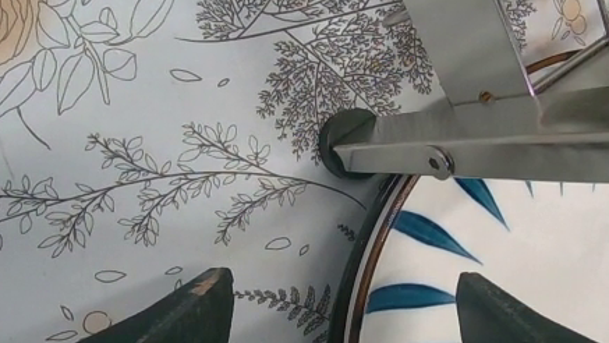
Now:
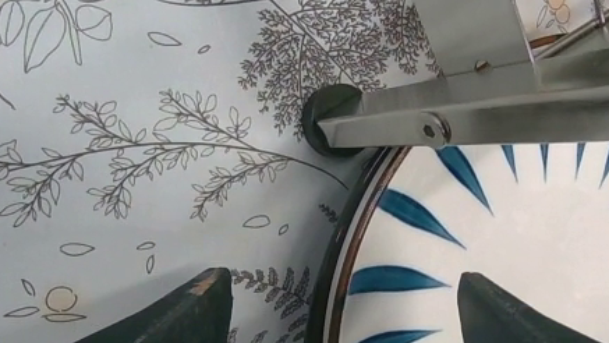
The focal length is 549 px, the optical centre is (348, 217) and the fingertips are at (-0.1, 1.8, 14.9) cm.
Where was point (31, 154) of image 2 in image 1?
[66, 189]
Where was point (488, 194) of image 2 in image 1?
[503, 210]
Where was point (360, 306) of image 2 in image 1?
[378, 323]
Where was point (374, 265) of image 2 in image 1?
[391, 284]
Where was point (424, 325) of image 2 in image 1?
[442, 340]
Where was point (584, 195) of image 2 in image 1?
[602, 207]
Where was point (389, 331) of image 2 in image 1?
out of view
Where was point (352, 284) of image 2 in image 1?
[370, 301]
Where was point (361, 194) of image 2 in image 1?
[377, 215]
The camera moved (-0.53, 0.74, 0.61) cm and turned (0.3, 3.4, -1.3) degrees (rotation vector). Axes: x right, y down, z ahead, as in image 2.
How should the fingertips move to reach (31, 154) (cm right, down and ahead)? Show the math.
In image 1: (66, 189)
Lens distortion: small
With the camera's turn undone = (66, 189) rotated by (-0.3, -3.4, 1.3) degrees = (24, 184)
Parallax in y = 184 - 154 = 30 px
Pixels from centre = 184 - 217 = -33 px
Depth = (focal length * move down - pixels from centre * move ahead) / parallax = (549 * 0.74 - (-33) * 0.61) / 30 = (406.26 - (-20.13)) / 30 = 426.39 / 30 = 14.2 cm
Right of the camera = (x - centre x) * depth / focal length = (31 - 348) * 14.2 / 549 = -8.2 cm
Down from the camera = (y - centre y) * depth / focal length = (154 - 217) * 14.2 / 549 = -1.6 cm
From the fingertips = (right, down, depth) - fingertips = (-8.2, -1.6, 14.2) - (-0.1, 1.8, 14.9) = (-8.1, -3.4, -0.7) cm
Between the fingers? no
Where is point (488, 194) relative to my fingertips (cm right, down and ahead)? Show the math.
In image 1: (503, 210)
Lens distortion: small
With the camera's turn undone = (503, 210) rotated by (-0.3, -3.4, 1.3) degrees = (468, 216)
Parallax in y = 216 - 194 = 22 px
Pixels from centre = 216 - 217 = -1 px
Depth = (focal length * move down - pixels from centre * move ahead) / parallax = (549 * 0.74 - (-1) * 0.61) / 22 = (406.26 - (-0.61)) / 22 = 406.87 / 22 = 18.5 cm
Right of the camera = (x - centre x) * depth / focal length = (488 - 348) * 18.5 / 549 = 4.7 cm
Down from the camera = (y - centre y) * depth / focal length = (194 - 217) * 18.5 / 549 = -0.8 cm
From the fingertips = (right, down, depth) - fingertips = (4.7, -0.8, 18.5) - (-0.1, 1.8, 14.9) = (4.8, -2.6, 3.6) cm
Between the fingers? no
